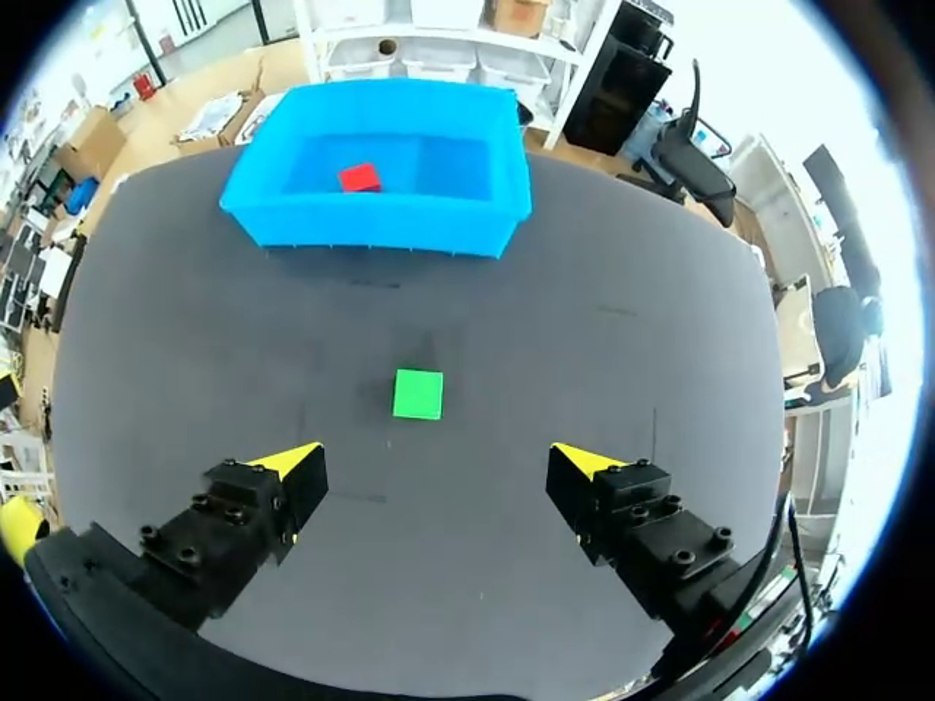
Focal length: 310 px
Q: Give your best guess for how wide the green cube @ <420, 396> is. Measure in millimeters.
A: 30
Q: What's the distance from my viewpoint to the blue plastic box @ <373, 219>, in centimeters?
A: 20.0
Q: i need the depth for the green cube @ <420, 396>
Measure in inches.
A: 7.4
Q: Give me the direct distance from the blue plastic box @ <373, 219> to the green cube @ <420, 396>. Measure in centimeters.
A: 12.4
